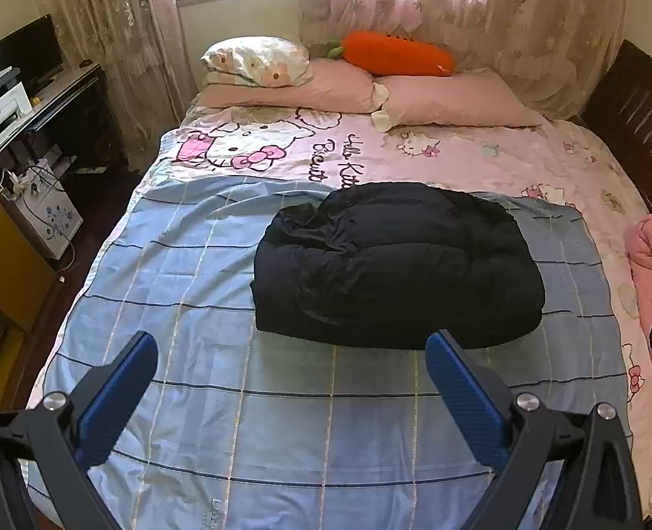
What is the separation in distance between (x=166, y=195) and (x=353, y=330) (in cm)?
61.6

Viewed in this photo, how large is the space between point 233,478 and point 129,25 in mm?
1618

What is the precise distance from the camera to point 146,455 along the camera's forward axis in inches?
16.91

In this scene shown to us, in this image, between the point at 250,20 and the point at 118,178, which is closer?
the point at 250,20

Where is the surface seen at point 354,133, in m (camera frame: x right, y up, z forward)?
(0.101, 0.422, 0.995)

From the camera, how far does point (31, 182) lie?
0.94 meters

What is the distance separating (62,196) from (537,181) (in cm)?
197.5

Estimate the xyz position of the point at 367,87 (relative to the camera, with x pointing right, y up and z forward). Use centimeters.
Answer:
(17.1, 65.7, 108.6)

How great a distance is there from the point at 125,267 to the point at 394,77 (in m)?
1.12

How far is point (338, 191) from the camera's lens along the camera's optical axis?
2.268ft

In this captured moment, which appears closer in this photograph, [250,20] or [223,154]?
[223,154]

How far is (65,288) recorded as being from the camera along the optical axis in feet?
3.75

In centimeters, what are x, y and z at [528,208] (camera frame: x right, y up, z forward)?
(57.6, 14.5, 78.2)

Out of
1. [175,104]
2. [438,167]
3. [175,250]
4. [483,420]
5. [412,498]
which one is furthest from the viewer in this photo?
[175,104]

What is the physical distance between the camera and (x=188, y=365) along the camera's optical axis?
54.0 centimetres

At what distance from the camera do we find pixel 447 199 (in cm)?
66.1

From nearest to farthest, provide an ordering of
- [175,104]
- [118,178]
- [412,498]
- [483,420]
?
[483,420], [412,498], [175,104], [118,178]

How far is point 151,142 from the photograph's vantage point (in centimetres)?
152.6

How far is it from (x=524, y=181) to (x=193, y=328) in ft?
3.29

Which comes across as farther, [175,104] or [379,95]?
[175,104]

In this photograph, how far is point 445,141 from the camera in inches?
38.57

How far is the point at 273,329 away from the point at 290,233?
0.18 m

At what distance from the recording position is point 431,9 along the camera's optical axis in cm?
98.9
